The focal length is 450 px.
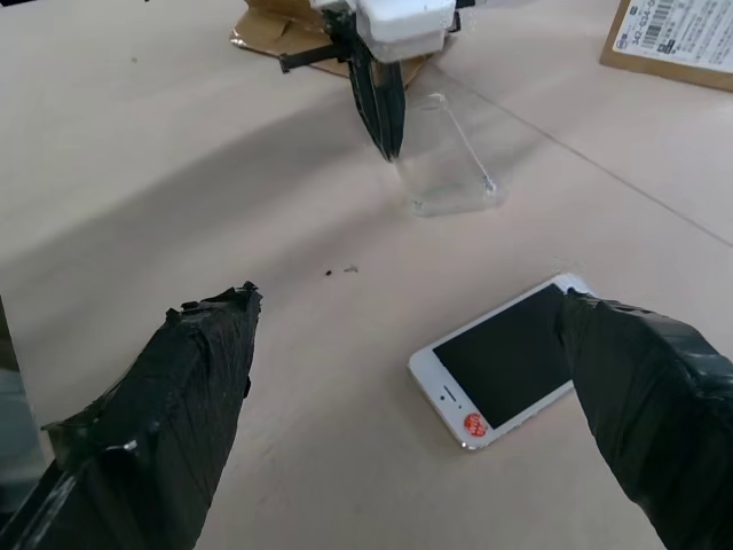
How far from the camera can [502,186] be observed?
1.027 ft

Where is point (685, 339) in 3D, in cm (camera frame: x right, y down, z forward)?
(4.9, 1.0, 6.8)

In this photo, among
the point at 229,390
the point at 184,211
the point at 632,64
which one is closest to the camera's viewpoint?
the point at 229,390

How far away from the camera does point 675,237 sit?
0.275 metres

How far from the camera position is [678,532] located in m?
0.063

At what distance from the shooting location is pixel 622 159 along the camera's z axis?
0.327 meters

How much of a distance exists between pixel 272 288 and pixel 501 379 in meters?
0.135

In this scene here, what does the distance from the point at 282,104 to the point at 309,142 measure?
6.1 centimetres

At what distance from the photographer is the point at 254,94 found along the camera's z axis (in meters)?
0.395

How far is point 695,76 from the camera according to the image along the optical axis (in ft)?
1.219

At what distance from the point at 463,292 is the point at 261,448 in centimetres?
13.6

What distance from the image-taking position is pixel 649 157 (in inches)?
12.91

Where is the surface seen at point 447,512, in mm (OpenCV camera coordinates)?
(36, 100, 188)

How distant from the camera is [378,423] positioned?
212 millimetres

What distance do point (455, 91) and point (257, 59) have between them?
0.194m

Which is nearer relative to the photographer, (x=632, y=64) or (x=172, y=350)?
(x=172, y=350)

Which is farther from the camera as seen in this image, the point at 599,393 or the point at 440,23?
the point at 440,23
